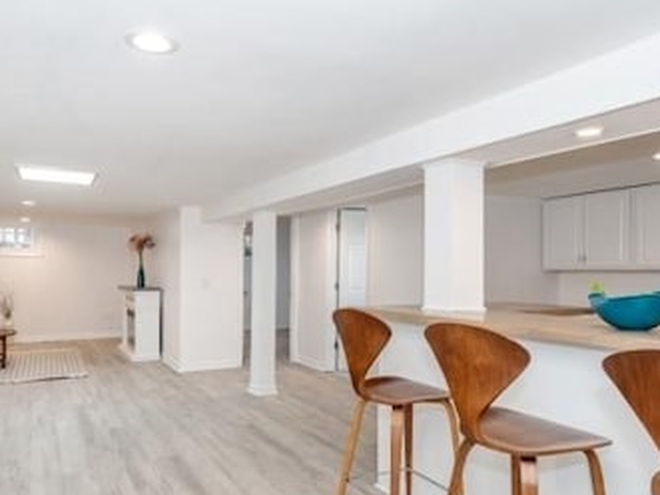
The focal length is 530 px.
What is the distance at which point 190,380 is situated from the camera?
5.96m

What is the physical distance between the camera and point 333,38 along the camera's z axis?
189 centimetres

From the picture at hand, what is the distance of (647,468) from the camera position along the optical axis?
1.85m

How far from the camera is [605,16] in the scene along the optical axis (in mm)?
1779

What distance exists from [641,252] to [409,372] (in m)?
3.32

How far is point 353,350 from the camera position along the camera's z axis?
247cm

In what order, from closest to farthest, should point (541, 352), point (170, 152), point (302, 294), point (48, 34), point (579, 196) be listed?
point (48, 34)
point (541, 352)
point (170, 152)
point (579, 196)
point (302, 294)

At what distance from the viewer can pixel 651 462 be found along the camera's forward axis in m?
1.85

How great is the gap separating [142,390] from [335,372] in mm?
2378

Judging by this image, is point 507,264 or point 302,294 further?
point 302,294

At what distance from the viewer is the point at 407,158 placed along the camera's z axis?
3058 mm

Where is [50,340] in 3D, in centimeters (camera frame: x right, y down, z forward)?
(-480, 160, 857)

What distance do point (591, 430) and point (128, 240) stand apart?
28.3 ft

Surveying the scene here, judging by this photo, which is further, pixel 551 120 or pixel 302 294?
pixel 302 294

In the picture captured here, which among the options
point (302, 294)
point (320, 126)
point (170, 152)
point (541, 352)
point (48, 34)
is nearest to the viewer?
point (48, 34)

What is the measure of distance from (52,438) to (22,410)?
0.98 meters

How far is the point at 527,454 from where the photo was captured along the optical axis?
65.7 inches

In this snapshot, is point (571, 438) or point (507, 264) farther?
point (507, 264)

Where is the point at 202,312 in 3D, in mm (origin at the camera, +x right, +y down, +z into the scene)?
(-1651, 837, 6574)

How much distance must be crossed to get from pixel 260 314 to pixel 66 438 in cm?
233

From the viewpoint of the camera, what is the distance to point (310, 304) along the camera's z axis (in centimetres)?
715

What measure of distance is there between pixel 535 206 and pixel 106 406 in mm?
5063

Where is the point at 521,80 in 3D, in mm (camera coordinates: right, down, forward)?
(791, -694, 2339)
